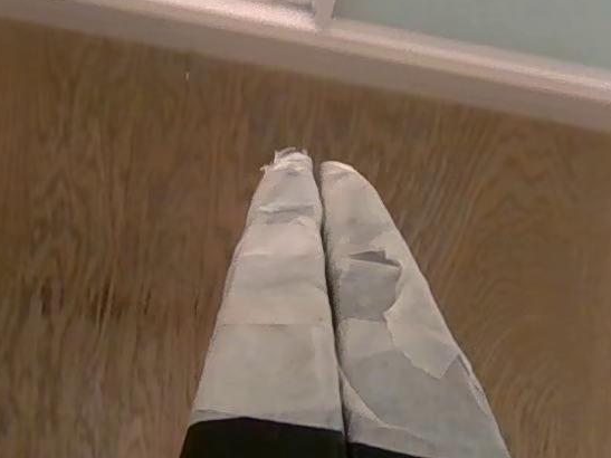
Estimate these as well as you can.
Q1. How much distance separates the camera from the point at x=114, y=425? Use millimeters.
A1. I'd estimate 611 millimeters.

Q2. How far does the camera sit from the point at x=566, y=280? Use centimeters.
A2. Roughly 70.2 centimeters from the viewpoint.

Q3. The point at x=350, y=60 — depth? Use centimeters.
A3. Roughly 69.2 centimeters.

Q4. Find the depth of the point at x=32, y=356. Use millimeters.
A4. I'd say 615 millimeters.

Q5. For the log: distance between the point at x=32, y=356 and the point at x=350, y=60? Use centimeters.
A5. Estimated: 40.0 centimeters.

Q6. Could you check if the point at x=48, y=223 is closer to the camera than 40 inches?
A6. yes

